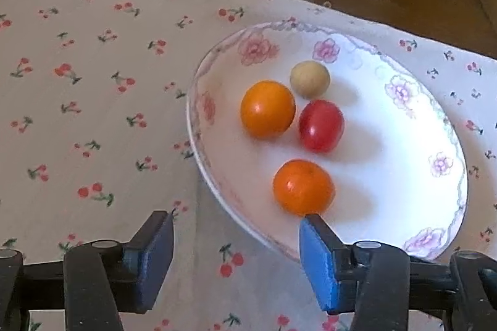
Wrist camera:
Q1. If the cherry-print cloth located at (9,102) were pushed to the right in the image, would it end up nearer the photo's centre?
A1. yes

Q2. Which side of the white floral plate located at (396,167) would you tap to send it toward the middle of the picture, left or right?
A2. right

